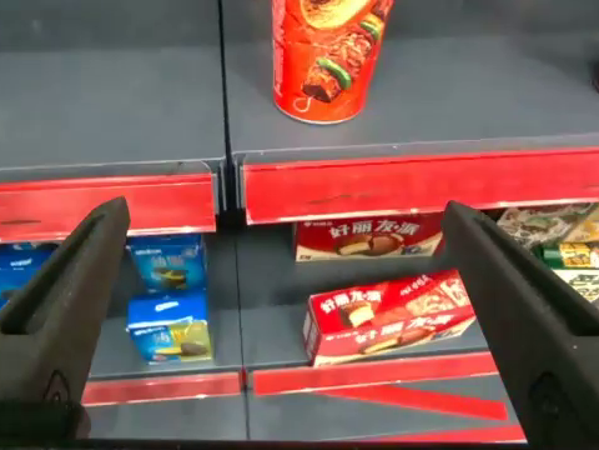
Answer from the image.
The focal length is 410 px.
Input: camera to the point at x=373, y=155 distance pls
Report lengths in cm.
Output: It's about 27.3 cm away.
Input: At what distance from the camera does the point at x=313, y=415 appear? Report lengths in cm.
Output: Approximately 76.9 cm.
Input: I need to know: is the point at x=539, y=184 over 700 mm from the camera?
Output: no
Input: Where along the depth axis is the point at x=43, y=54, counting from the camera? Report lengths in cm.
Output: 31.8 cm, roughly.
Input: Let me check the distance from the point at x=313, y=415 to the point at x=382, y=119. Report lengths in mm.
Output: It's about 644 mm.
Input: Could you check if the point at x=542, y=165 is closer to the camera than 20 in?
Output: yes
